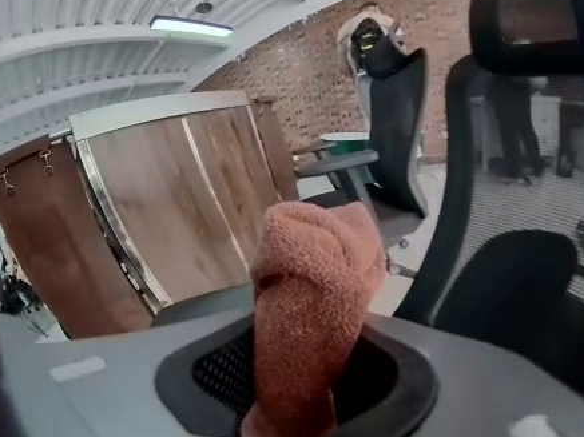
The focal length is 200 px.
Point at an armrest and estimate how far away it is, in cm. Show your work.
Position in the image: (354, 161)
Opposite edges: (295, 173), (377, 155)
Span in pixels = sqrt((377 - 295)^2 + (173 - 155)^2) = 84 px
Real span: about 22.3 cm
Distance from the camera = focal length * real span / span in pixels = 200 * 22.3 / 84 = 53.1 cm
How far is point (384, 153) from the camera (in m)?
0.82
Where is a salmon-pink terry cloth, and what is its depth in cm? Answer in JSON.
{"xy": [318, 269], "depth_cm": 6.7}
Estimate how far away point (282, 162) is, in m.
1.16
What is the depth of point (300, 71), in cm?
265.7
